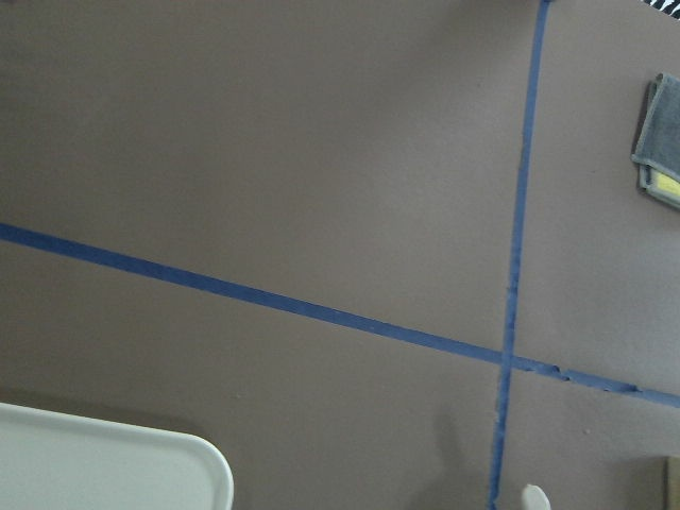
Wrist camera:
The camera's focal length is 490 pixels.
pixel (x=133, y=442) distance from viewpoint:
29.8 cm
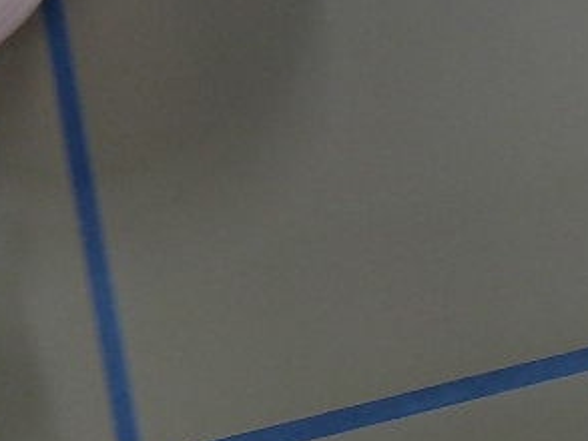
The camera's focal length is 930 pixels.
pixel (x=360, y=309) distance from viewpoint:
39.8 cm
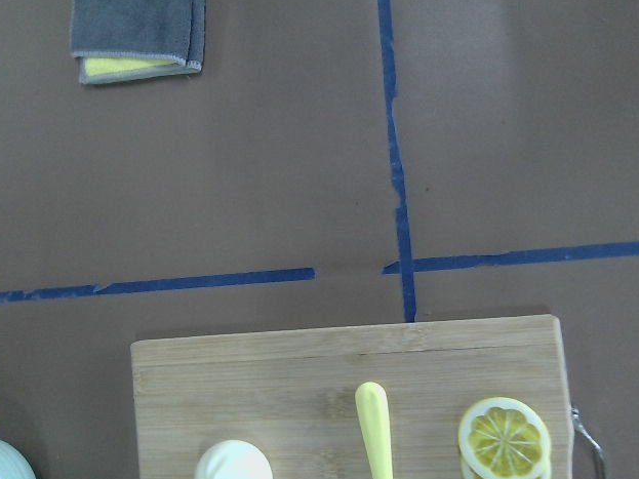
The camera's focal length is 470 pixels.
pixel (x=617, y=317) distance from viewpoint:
33.4 cm
